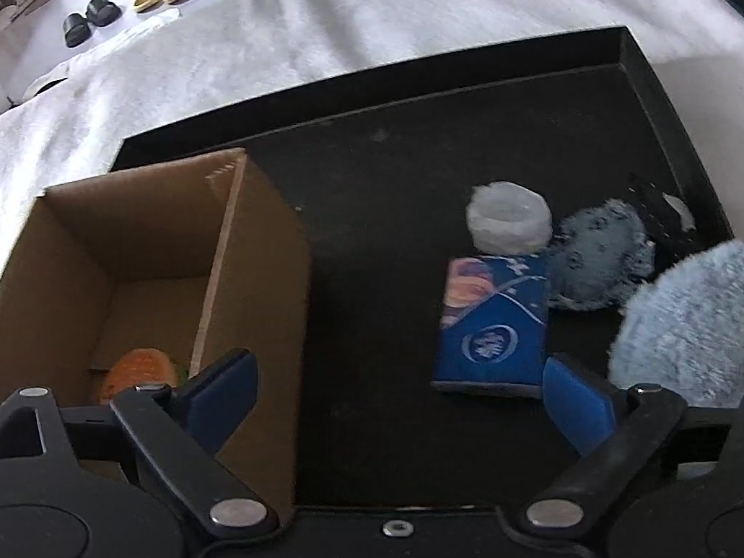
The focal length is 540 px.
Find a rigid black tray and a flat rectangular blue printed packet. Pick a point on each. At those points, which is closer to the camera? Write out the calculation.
Rigid black tray: pixel (659, 99), depth ≈ 30.2 cm
Flat rectangular blue printed packet: pixel (493, 323), depth ≈ 24.6 cm
Compare the depths: 24.6 < 30.2
Closer to the camera: flat rectangular blue printed packet
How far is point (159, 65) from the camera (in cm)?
53.2
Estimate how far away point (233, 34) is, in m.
0.528
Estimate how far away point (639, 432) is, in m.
0.075
